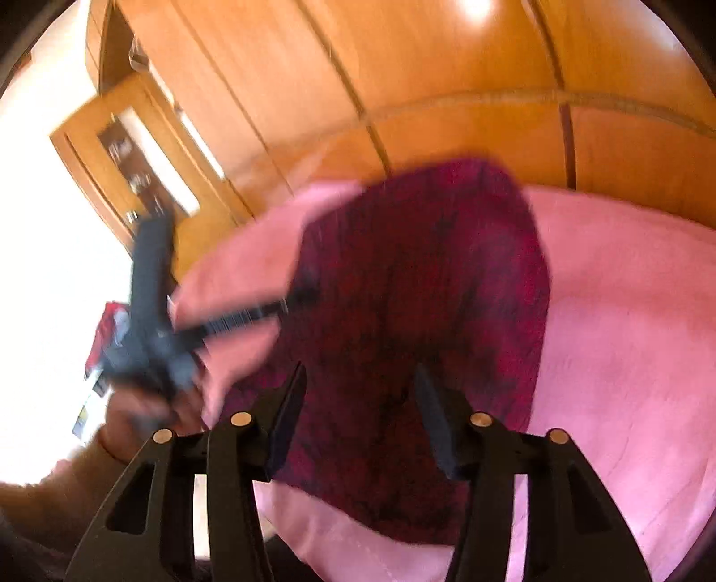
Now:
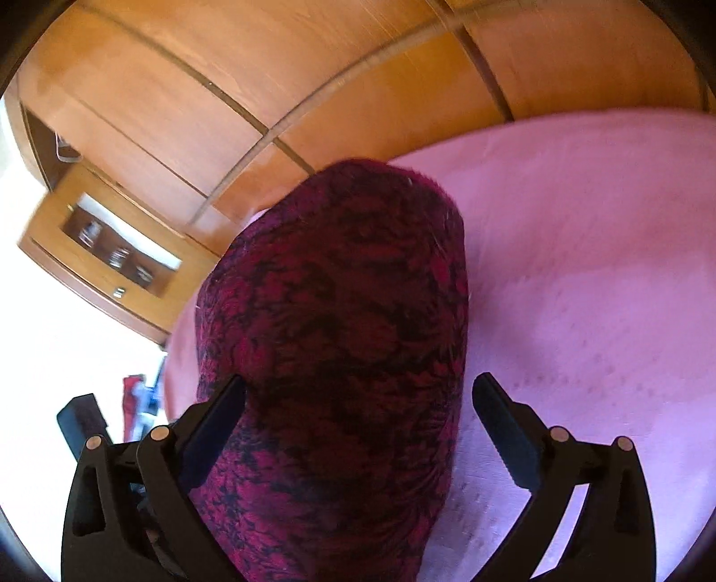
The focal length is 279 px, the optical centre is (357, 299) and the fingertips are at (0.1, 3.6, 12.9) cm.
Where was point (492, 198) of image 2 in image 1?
[554, 243]
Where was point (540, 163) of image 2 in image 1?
[593, 229]
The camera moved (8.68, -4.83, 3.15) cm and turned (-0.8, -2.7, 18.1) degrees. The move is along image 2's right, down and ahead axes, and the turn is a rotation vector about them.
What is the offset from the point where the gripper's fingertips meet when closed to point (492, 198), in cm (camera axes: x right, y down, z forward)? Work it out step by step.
In image 1: (554, 243)
Lens distortion: too large to triangulate
Estimated depth ~ 21.3 cm
Right of the camera ~ 11.9 cm
Down from the camera ~ -8.9 cm
Offset = (right, down, depth) - fingertips = (11.9, -8.9, 21.3) - (0.1, 3.6, 12.9) = (11.8, -12.5, 8.4) cm
Between the fingers? no
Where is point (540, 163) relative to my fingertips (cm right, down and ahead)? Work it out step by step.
In image 1: (593, 229)
Lens distortion: too large to triangulate
Estimated depth ~ 19.5 cm
Right of the camera ~ 17.1 cm
Down from the camera ~ -12.8 cm
Offset = (right, down, depth) - fingertips = (17.1, -12.8, 19.5) - (0.1, 3.6, 12.9) = (17.0, -16.4, 6.6) cm
Between the fingers? no
